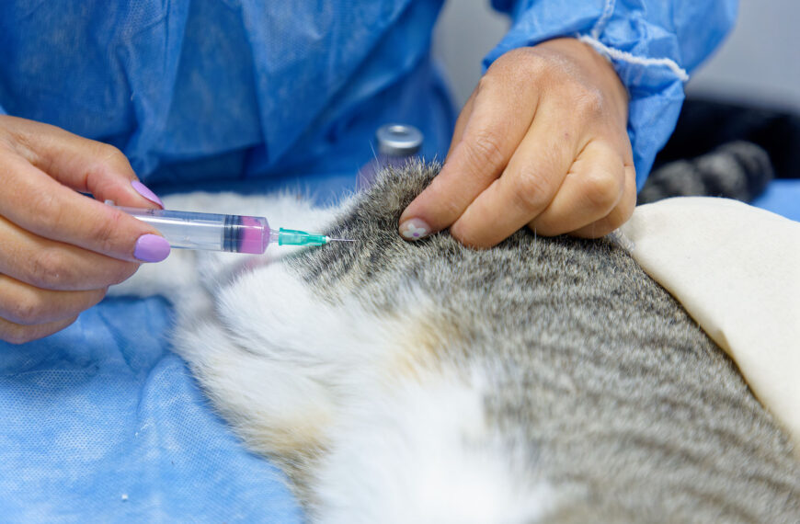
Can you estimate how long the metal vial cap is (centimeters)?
2.0 centimeters
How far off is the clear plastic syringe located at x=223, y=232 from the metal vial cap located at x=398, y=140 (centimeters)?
11.9 centimeters
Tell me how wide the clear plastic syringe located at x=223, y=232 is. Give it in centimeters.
1.2 centimeters
